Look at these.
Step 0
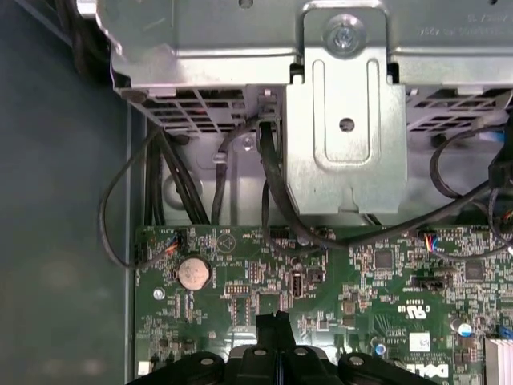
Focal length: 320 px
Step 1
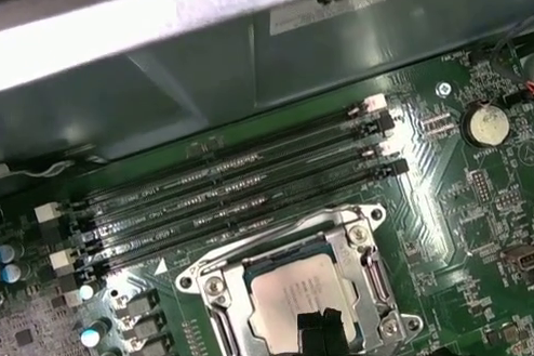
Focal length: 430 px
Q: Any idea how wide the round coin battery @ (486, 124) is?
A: 0.024 meters.
